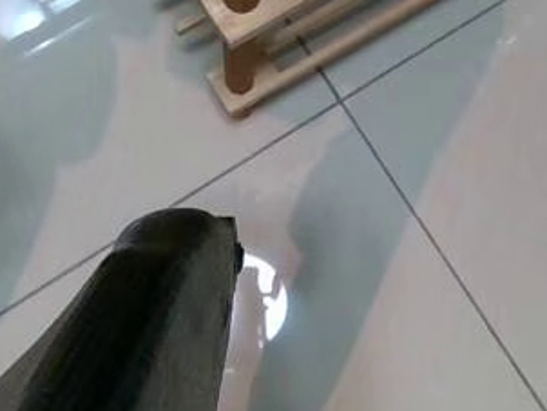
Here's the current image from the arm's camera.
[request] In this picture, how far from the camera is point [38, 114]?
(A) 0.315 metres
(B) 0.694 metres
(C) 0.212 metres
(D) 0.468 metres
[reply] (B) 0.694 metres
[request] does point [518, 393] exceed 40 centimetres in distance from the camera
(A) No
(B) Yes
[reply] (B) Yes
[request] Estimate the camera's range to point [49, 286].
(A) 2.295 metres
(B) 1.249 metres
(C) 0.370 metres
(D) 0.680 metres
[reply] (D) 0.680 metres
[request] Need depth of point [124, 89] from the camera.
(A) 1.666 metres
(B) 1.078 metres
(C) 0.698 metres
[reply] (C) 0.698 metres
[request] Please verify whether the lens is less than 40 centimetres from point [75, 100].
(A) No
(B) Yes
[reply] (A) No
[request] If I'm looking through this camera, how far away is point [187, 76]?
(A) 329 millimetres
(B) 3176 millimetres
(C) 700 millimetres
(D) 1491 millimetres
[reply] (C) 700 millimetres
